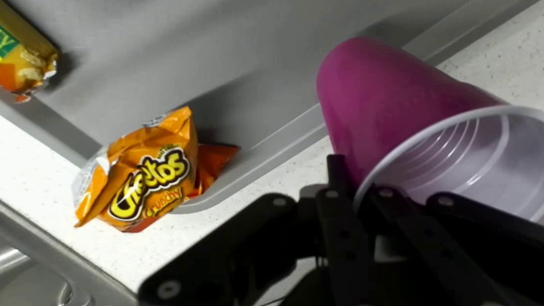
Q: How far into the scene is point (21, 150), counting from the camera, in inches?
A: The depth of point (21, 150) is 11.6 inches.
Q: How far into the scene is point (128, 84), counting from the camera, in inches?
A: The depth of point (128, 84) is 10.3 inches.
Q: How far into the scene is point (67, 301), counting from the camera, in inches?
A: The depth of point (67, 301) is 16.9 inches.
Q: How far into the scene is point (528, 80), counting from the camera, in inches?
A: The depth of point (528, 80) is 10.9 inches.
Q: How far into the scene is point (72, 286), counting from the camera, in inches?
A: The depth of point (72, 286) is 15.9 inches.
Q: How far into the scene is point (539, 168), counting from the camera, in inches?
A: The depth of point (539, 168) is 5.8 inches.
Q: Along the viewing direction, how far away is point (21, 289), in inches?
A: Point (21, 289) lies at roughly 16.3 inches from the camera.
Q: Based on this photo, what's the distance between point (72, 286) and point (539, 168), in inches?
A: The distance from point (72, 286) to point (539, 168) is 17.3 inches.
